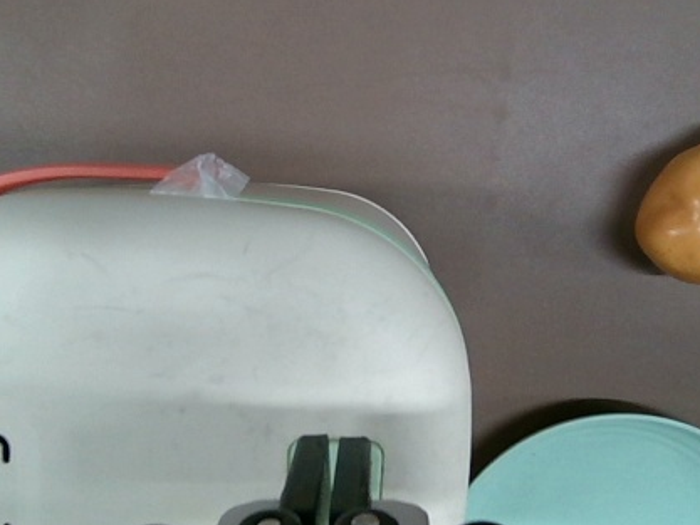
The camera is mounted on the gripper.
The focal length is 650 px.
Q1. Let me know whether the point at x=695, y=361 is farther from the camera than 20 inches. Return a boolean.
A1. false

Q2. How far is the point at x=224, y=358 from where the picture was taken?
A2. 6.8 inches

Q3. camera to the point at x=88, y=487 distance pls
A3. 7.2 inches

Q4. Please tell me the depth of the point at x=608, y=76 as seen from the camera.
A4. 12.9 inches

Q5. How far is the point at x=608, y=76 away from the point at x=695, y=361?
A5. 6.4 inches

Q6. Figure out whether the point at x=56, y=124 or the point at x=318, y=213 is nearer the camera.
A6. the point at x=318, y=213

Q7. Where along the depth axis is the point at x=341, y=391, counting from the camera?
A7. 6.8 inches

